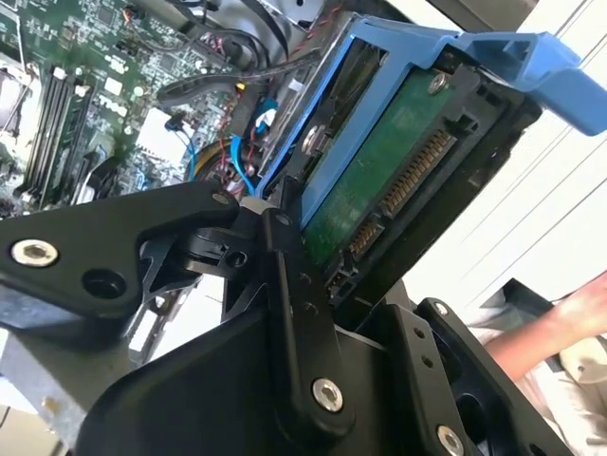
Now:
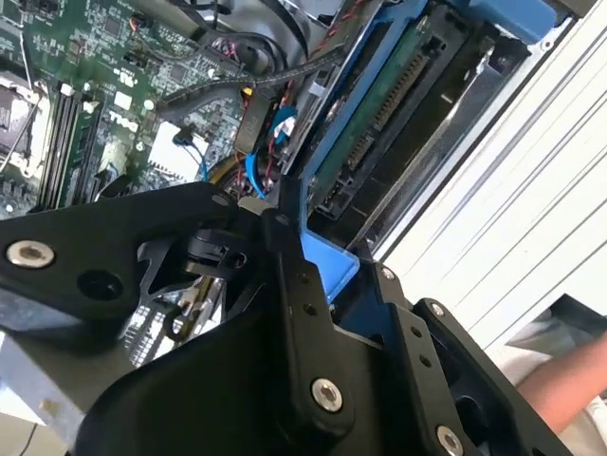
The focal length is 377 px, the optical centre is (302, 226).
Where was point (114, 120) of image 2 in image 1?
[104, 104]
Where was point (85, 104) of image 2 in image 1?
[78, 87]
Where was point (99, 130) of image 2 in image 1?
[88, 113]
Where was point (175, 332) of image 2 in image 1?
[158, 306]
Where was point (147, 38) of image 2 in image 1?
[139, 29]
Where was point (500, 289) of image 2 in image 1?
[456, 272]
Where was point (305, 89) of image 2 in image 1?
[285, 85]
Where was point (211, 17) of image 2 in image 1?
[201, 13]
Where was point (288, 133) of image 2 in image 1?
[269, 123]
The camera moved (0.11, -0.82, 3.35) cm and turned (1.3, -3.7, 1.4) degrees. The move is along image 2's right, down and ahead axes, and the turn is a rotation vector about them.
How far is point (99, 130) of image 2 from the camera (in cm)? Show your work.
Match in image 1: (88, 113)
Lens distortion: small
Corrected for the turn = (88, 113) rotated by (-1.3, 3.7, -1.4) degrees = (118, 131)
Disparity in x = 118 - 99 = 19 px
Pixels from centre = 118 - 302 = -184 px
Depth = (focal length * move right - pixels from centre * move ahead) / disparity = (377 * 0.11 - (-184) * 3.35) / 19 = (41.47 - (-616.4)) / 19 = 657.87 / 19 = 34.6 cm
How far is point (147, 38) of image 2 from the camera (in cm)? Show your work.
Match in image 1: (139, 29)
Lens distortion: small
Corrected for the turn = (139, 29) rotated by (-1.3, 3.7, -1.4) degrees = (164, 48)
Disparity in x = 164 - 147 = 17 px
Pixels from centre = 164 - 302 = -138 px
Depth = (focal length * move right - pixels from centre * move ahead) / disparity = (377 * 0.11 - (-138) * 3.35) / 17 = (41.47 - (-462.3)) / 17 = 503.77 / 17 = 29.6 cm
